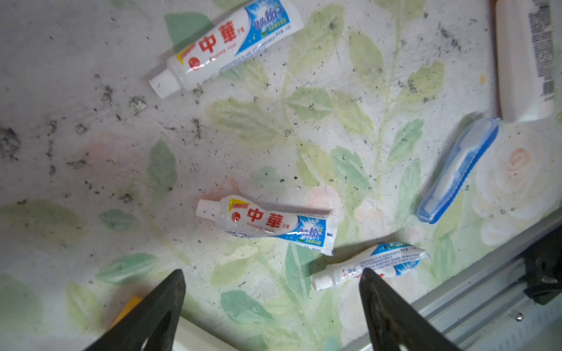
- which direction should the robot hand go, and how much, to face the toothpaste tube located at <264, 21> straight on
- left: 0.007 meters and up: 0.110 meters
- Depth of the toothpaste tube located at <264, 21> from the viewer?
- approximately 0.124 meters
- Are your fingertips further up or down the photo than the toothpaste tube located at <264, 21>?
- down
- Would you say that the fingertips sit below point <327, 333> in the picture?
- no
